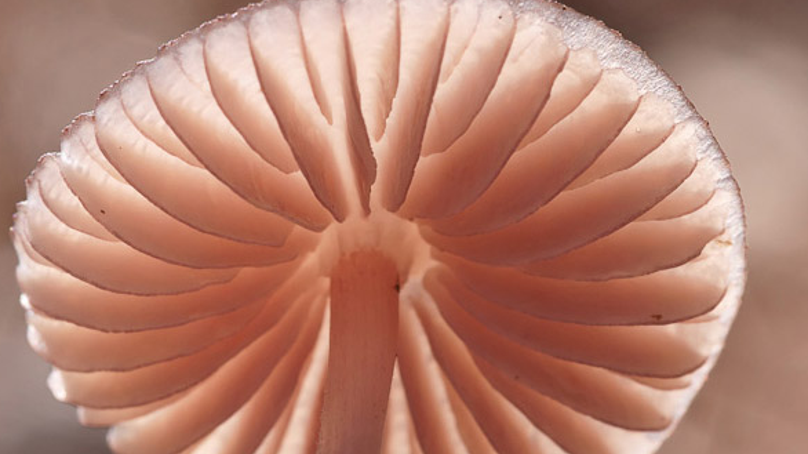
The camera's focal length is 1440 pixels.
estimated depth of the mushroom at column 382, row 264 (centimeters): 4.8
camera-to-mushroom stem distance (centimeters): 4.6
